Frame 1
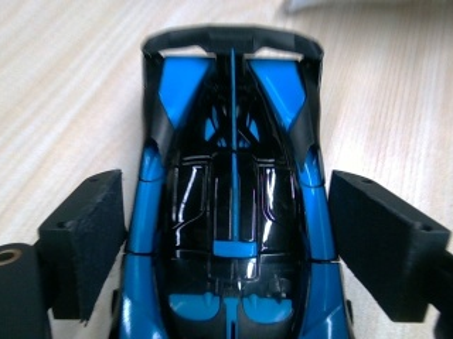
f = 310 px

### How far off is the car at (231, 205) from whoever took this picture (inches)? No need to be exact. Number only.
3

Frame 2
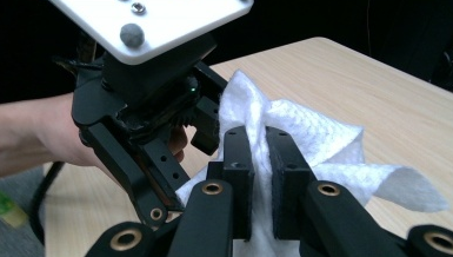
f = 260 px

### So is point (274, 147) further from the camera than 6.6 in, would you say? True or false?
False.

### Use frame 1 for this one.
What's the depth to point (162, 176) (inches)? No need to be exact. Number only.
3

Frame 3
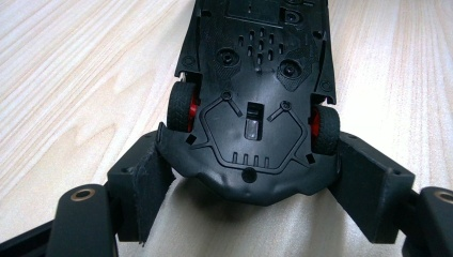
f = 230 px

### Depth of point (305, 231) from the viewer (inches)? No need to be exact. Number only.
4

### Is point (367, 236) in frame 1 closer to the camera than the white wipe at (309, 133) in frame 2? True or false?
True.

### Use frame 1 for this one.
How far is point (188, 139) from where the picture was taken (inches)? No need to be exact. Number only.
4

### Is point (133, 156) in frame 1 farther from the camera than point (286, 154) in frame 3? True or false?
True.

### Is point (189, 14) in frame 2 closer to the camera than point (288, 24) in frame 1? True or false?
True.

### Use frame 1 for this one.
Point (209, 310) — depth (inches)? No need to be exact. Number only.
3

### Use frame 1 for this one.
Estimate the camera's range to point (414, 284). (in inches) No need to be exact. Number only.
3

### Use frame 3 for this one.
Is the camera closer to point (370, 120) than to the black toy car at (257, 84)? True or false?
False.

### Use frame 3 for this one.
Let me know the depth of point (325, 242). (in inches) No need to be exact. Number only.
4

